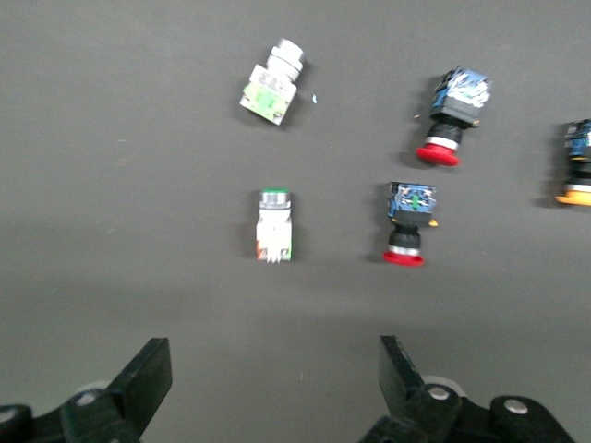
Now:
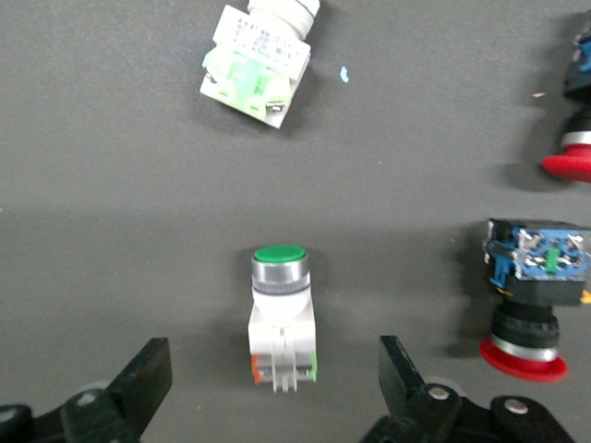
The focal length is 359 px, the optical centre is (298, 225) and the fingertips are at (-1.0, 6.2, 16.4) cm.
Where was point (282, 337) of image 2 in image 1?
[274, 231]
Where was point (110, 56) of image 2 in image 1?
[192, 81]
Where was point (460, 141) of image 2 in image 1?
[375, 138]
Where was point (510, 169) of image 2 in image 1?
[401, 155]
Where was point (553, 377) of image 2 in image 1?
[415, 263]
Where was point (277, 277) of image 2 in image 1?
[273, 200]
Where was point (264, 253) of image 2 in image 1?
[266, 189]
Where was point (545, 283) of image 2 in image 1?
[411, 213]
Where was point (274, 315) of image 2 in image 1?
[271, 220]
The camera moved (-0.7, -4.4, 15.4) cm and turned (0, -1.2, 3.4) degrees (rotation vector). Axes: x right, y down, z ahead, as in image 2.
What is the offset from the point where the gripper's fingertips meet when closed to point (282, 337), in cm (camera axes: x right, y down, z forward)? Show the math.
In image 1: (274, 231)
Lens distortion: small
Without the rotation = (274, 231) rotated by (0, 1.2, -3.4) degrees = (282, 232)
Parallax in y = 232 − 337 = -105 px
Pixels from centre = 232 − 225 = 7 px
Depth = (focal length × move down − pixels from centre × move ahead) ÷ parallax = (359 × (-4.4) − 7 × 15.4) ÷ (-105) = (-1579.6 − 107.8) ÷ (-105) = -1687.4 ÷ (-105) = 16.1 cm
Right of the camera = (x − centre x) × depth ÷ focal length = (282 − 298) × 16.1 ÷ 359 = -0.7 cm
Down from the camera = (y − centre y) × depth ÷ focal length = (337 − 225) × 16.1 ÷ 359 = 5.0 cm
Offset = (right, down, depth) − fingertips = (-0.7, 5.0, 16.1) − (-1.0, 6.2, 16.4) = (0.3, -1.2, -0.3) cm
Between the fingers? maybe
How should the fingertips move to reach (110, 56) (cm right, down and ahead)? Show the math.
In image 1: (192, 81)
Lens distortion: small
Without the rotation = (192, 81) rotated by (0, 1.2, -3.4) degrees = (192, 88)
Parallax in x = 192 − 110 = 82 px
Pixels from centre = 192 − 298 = -106 px
Depth = (focal length × move right − pixels from centre × move ahead) ÷ parallax = (359 × (-0.7) − (-106) × 15.4) ÷ 82 = (-251.3 − (-1632.4)) ÷ 82 = 1381.1 ÷ 82 = 16.8 cm
Right of the camera = (x − centre x) × depth ÷ focal length = (110 − 298) × 16.8 ÷ 359 = -8.8 cm
Down from the camera = (y − centre y) × depth ÷ focal length = (56 − 225) × 16.8 ÷ 359 = -7.9 cm
Offset = (right, down, depth) − fingertips = (-8.8, -7.9, 16.8) − (-1.0, 6.2, 16.4) = (-7.8, -14.1, 0.4) cm
Between the fingers? no
